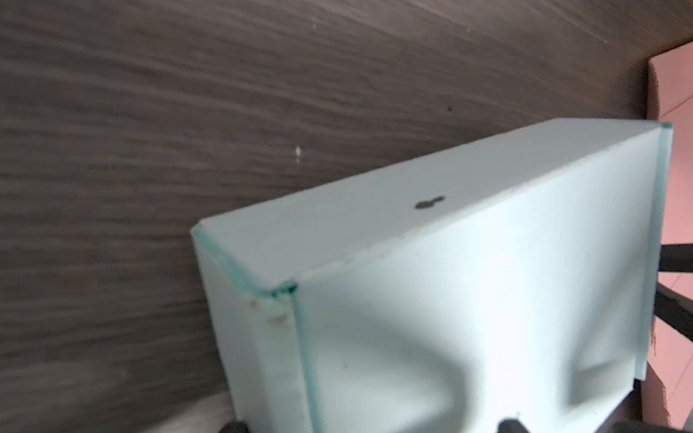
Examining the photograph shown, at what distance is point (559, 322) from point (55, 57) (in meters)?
0.136

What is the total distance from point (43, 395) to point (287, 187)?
69 millimetres

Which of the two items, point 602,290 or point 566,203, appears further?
point 602,290

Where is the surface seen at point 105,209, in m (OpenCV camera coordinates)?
(-0.052, -0.002, 0.093)

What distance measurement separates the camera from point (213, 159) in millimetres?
106

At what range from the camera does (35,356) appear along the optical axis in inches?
3.50

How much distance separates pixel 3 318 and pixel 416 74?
12.7 cm

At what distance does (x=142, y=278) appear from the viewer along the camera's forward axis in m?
0.099

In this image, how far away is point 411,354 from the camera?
0.271ft

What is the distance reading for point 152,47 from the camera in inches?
3.76

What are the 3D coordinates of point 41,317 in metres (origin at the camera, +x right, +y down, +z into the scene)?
(-0.062, 0.019, 0.089)

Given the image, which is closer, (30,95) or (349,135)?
(30,95)

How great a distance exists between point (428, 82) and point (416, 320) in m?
0.093

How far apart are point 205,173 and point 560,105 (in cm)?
17.8

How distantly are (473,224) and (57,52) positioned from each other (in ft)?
0.298

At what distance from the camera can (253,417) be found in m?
0.086

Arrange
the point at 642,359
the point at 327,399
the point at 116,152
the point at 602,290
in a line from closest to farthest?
the point at 327,399 → the point at 116,152 → the point at 602,290 → the point at 642,359

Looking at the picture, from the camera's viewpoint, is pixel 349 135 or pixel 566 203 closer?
pixel 566 203

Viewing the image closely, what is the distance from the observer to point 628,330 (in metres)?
0.148

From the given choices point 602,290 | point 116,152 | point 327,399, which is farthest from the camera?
point 602,290

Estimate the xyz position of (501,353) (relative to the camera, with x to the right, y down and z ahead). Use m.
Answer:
(0.039, 0.031, 0.101)

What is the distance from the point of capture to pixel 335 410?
0.074 metres

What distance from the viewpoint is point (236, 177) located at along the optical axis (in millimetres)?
110
